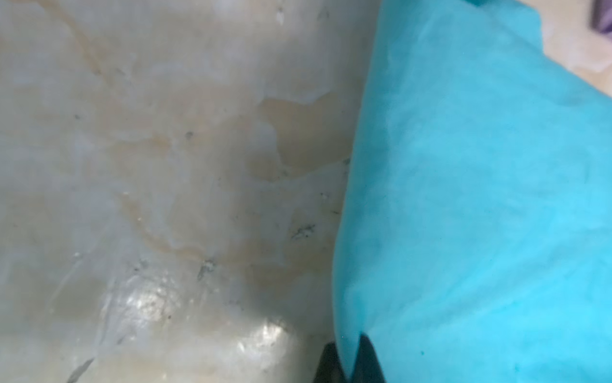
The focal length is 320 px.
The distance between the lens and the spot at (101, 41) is 5 inches.
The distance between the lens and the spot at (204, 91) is 5 inches.
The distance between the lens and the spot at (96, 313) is 5 inches.
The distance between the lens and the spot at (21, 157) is 5 inches.
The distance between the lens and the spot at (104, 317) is 5 inches.
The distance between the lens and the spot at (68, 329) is 5 inches.
